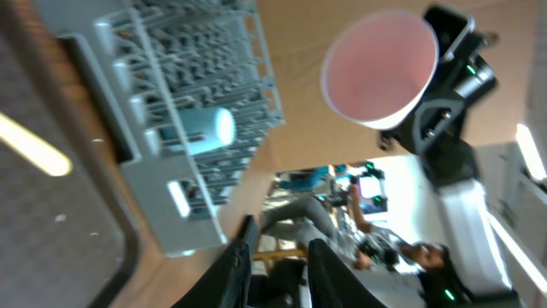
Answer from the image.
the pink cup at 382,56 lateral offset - 8.4 cm right
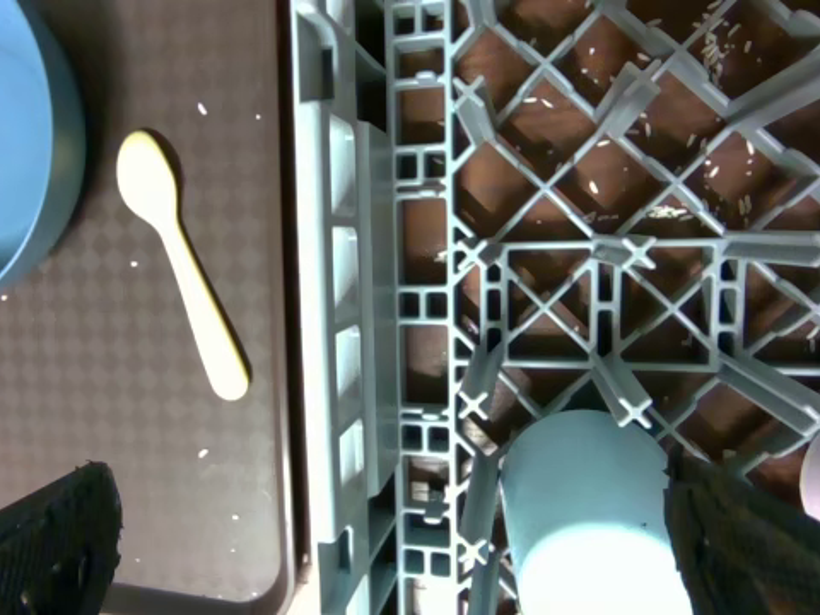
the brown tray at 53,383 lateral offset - 20.9 cm left
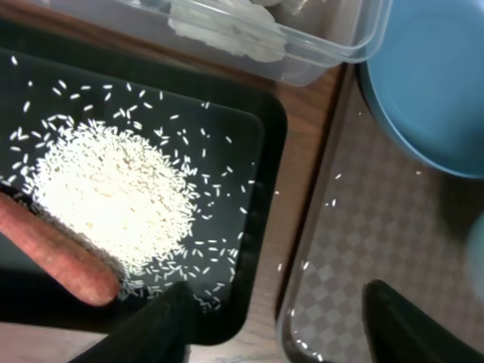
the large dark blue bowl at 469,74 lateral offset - 19.0 cm right
